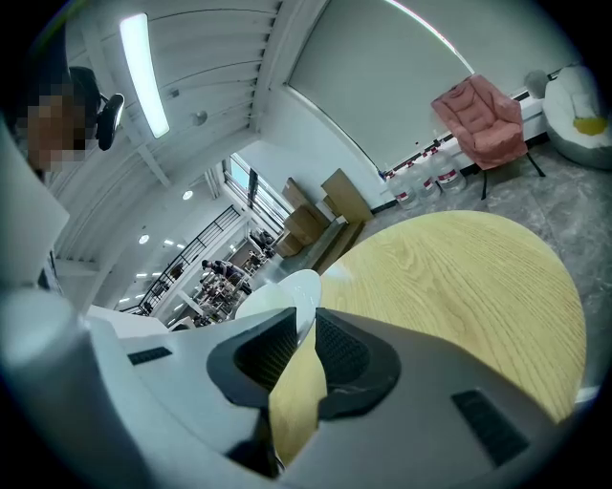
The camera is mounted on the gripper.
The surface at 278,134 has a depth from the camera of 2.16 m.
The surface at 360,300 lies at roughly 0.28 m from the camera.
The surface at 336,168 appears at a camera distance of 2.06 m.
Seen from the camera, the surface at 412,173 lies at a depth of 1.26 m.
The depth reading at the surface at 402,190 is 1.45 m.
